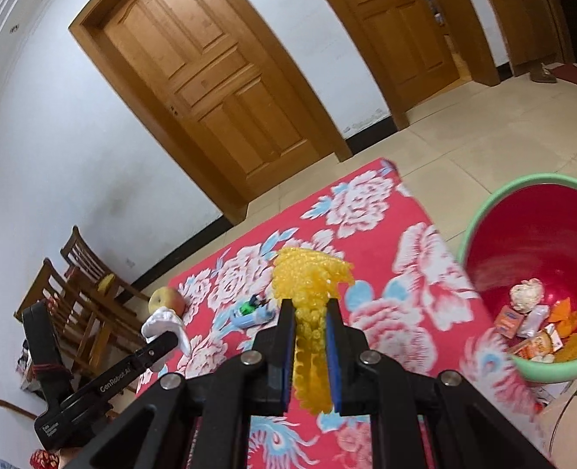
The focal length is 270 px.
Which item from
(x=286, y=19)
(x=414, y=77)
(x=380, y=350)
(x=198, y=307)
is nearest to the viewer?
(x=380, y=350)

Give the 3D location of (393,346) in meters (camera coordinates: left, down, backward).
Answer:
(-0.092, 0.099, -0.209)

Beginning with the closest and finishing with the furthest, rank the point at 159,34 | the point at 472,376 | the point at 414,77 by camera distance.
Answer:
the point at 472,376, the point at 159,34, the point at 414,77

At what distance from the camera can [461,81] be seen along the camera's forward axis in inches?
61.63

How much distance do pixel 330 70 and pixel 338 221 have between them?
1.34 meters

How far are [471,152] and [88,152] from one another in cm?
244.7

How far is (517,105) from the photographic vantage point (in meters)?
1.02

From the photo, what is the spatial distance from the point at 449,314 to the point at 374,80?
1.57 metres

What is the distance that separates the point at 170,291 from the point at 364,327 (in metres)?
0.35

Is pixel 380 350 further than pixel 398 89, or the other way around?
pixel 398 89

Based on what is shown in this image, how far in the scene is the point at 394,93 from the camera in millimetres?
1404

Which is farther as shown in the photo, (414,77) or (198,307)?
(414,77)

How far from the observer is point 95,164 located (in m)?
1.56

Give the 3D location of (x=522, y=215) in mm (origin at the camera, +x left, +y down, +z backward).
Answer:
(-309, -28, -251)

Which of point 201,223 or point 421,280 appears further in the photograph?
point 201,223

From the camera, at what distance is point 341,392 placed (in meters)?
0.07

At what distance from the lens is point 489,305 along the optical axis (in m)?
0.34

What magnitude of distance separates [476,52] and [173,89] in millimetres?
2172

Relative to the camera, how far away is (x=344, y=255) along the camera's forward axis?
0.33 m

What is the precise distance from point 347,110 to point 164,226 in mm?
1575

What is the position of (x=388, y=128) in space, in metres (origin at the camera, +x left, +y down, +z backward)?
(-0.636, -0.694, -1.541)

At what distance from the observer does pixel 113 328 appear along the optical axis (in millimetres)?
1344

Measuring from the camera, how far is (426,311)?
0.21 metres
